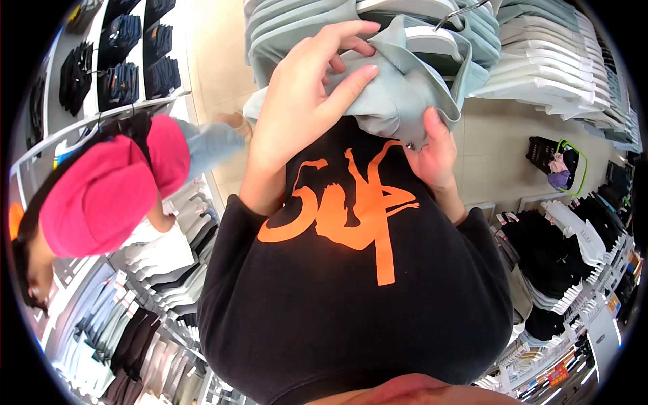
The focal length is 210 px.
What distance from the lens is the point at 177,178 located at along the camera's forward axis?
541 millimetres

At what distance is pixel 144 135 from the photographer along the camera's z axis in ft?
1.405

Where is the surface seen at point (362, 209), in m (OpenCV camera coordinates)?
(0.038, 0.004, 0.246)

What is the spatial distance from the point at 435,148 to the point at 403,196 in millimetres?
80

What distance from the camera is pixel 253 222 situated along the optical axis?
0.266 m

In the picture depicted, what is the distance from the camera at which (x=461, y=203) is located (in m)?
0.278

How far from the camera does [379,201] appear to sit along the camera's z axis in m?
0.241

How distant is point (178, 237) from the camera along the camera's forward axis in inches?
37.27

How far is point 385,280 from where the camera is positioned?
0.181m

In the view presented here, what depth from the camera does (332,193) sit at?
0.822 feet

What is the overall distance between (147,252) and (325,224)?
4.116 ft

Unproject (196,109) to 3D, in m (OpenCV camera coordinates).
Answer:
(-1.029, -0.745, 1.243)

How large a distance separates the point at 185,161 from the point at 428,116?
2.308 feet

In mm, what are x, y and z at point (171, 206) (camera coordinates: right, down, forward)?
(-889, 6, 921)

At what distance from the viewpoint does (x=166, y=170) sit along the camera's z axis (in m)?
0.486
